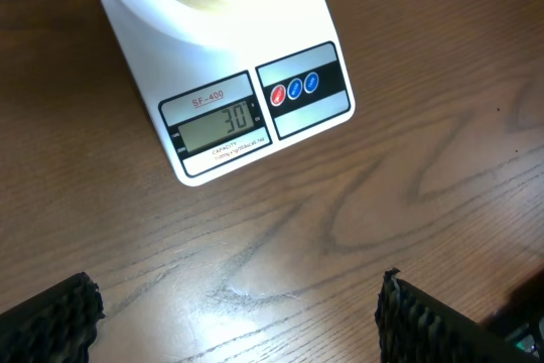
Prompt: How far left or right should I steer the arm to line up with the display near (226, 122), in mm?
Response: My estimate is 10mm left.

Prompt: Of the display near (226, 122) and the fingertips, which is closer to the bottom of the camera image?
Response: The fingertips are nearer the bottom of the camera image than the display near (226, 122).

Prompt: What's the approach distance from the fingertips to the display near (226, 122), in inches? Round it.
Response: 6in more.

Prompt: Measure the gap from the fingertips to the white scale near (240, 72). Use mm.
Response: 172mm away.

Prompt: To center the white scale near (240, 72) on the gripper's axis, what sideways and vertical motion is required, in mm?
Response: Move 1mm left and 41mm up.

